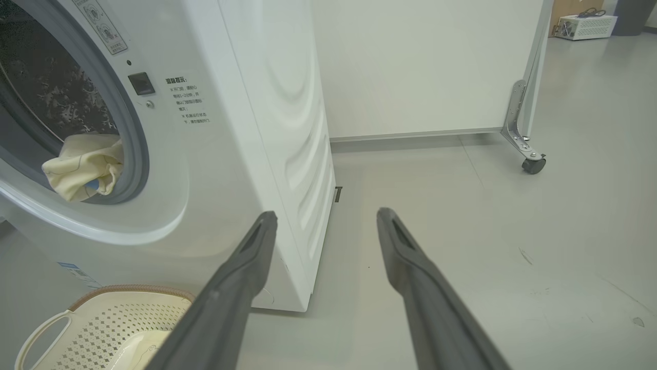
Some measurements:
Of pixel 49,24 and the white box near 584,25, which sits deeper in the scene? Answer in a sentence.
I'd go with the white box near 584,25.
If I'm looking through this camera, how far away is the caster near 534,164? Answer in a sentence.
The depth is 74.1 cm.
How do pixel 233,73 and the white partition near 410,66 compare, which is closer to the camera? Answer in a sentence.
Pixel 233,73 is nearer the lens.
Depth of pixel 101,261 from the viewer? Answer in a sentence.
Pixel 101,261 sits about 50.0 cm away.
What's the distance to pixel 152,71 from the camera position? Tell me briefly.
About 23.2 cm.
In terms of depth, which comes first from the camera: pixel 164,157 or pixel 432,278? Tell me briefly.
Going with pixel 432,278.
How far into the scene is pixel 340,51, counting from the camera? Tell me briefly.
Estimated at 78.0 cm.
